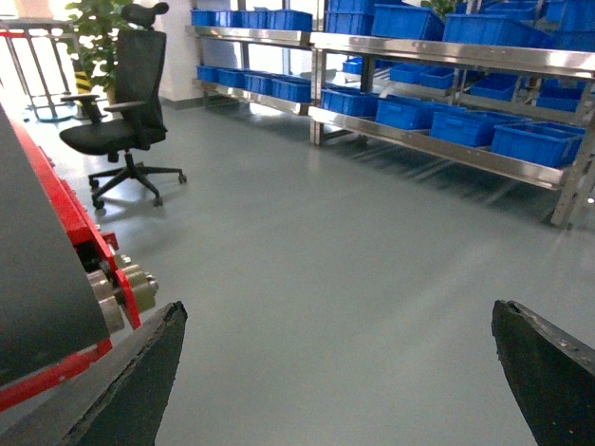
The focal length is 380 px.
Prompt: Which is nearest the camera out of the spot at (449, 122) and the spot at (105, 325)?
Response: the spot at (105, 325)

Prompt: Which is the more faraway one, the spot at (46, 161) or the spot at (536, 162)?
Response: the spot at (536, 162)

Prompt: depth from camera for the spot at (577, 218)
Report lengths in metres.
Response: about 2.26m

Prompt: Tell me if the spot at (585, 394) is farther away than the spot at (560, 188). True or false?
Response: false

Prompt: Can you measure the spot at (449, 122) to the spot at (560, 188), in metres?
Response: about 0.72m

